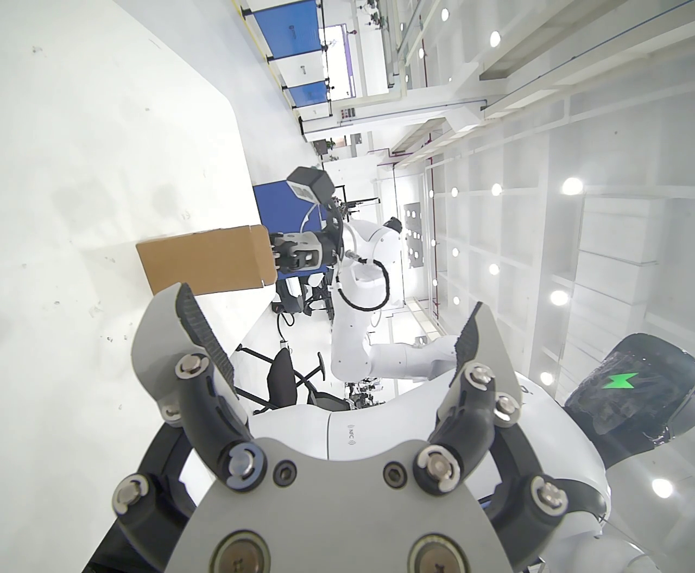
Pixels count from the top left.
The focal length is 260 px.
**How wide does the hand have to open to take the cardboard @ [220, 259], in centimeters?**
About 8.1 centimeters.

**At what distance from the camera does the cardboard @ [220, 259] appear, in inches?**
About 13.3 inches.

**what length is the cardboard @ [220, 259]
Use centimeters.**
About 17.3 centimeters.

